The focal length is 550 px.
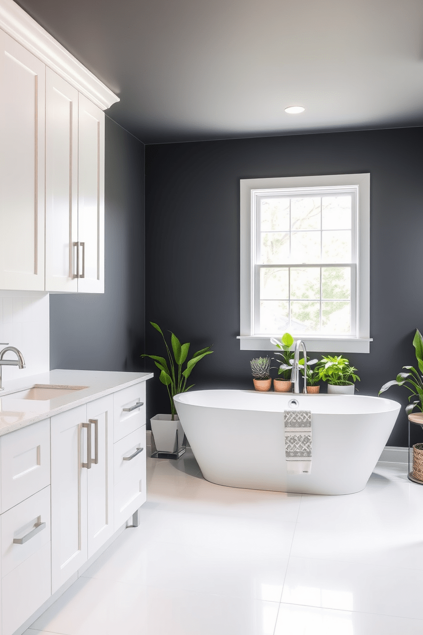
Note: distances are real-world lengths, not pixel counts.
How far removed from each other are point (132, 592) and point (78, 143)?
7.16 feet

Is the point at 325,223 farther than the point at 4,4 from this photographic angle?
Yes

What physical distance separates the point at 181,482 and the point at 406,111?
10.0 feet

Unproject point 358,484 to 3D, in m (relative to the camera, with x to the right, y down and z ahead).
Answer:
(0.97, 1.10, 3.68)

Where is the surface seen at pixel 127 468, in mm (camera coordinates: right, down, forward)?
(-443, 794, 2947)

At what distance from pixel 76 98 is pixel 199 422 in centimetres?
214

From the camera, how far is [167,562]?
274 cm

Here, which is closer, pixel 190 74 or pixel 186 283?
pixel 190 74

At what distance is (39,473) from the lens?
212cm

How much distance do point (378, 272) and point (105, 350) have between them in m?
2.22

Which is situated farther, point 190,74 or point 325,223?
point 325,223

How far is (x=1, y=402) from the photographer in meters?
2.29

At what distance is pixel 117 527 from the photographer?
2.84 meters

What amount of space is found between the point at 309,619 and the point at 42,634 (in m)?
1.04

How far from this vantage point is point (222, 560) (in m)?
2.75

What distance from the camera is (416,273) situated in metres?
4.29

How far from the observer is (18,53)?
7.68 ft

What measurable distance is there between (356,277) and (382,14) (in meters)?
2.27

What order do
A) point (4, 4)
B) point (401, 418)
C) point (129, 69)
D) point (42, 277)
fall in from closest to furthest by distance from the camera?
1. point (4, 4)
2. point (42, 277)
3. point (129, 69)
4. point (401, 418)

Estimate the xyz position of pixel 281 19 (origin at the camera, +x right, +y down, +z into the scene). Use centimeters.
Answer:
(33, -140, 254)

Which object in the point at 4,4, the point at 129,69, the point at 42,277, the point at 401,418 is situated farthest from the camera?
the point at 401,418

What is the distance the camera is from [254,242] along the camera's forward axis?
4.64 m

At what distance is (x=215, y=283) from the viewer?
470 cm
